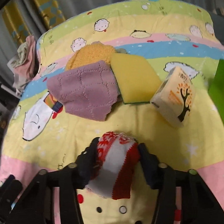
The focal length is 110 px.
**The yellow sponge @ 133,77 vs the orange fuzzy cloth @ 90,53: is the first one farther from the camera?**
Nope.

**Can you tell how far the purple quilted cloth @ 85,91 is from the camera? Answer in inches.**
It's roughly 6 in from the lens.

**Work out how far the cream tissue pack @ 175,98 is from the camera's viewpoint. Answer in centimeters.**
Looks like 11 cm.

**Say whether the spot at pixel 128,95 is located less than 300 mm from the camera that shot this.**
Yep.

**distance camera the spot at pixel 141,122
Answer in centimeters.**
I'd estimate 14 cm.

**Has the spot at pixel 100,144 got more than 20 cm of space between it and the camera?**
Nope.

